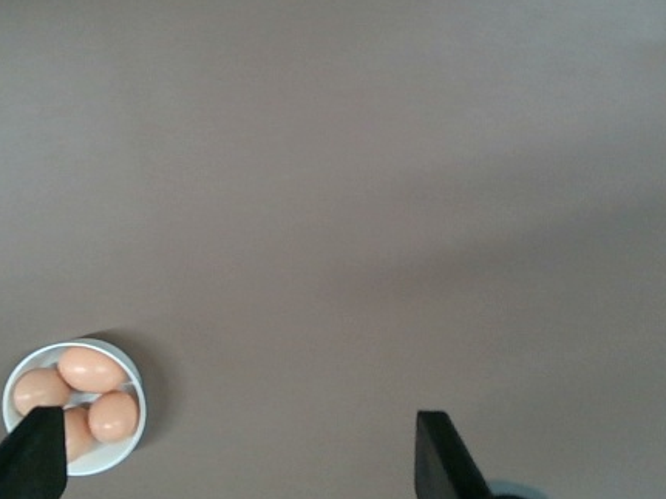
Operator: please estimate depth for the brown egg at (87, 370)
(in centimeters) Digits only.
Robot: 50.3
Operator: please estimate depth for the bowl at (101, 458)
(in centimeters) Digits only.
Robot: 52.3
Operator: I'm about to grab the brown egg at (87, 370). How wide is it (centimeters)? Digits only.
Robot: 3.6
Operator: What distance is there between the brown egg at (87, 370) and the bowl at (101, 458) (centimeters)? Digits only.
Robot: 8.5
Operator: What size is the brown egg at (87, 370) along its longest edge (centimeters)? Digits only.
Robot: 5.7
